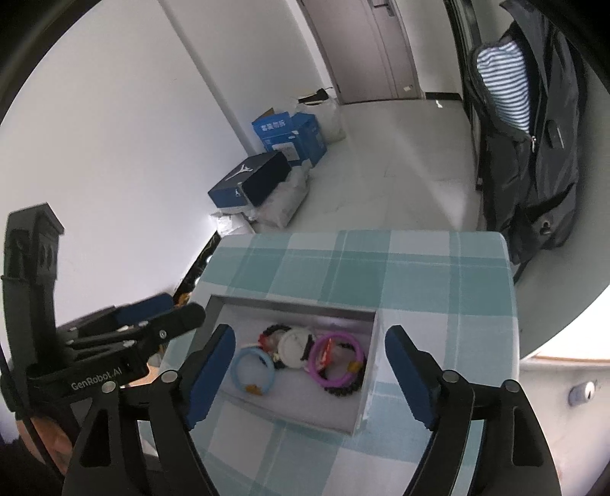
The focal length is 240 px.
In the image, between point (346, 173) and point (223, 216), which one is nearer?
point (223, 216)

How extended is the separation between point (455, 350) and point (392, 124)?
1691mm

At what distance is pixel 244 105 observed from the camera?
113.2 centimetres

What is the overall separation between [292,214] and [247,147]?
0.57 m

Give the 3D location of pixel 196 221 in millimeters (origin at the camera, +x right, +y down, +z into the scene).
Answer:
(-552, -208, 1026)

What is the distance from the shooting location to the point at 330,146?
1.44 m

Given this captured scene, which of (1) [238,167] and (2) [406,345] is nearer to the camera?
(2) [406,345]

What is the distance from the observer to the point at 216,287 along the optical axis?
1.121 feet

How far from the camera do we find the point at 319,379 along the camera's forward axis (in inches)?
7.79

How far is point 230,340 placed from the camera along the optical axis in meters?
0.10

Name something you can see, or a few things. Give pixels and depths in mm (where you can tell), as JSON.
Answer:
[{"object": "light blue bangle", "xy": [253, 368]}, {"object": "shallow grey tray", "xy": [371, 366], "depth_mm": 158}, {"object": "white round disc", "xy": [294, 348], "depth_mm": 231}, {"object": "purple bangle", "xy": [335, 361]}]

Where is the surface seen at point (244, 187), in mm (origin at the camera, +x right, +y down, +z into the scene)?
(-282, -325, 922)

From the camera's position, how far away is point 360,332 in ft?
0.70

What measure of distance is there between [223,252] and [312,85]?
2.05 meters

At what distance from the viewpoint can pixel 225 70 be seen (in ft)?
3.06

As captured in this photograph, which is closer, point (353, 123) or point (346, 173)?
point (346, 173)

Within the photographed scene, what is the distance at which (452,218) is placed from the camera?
2.564 ft

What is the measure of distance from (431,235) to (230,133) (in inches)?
47.98
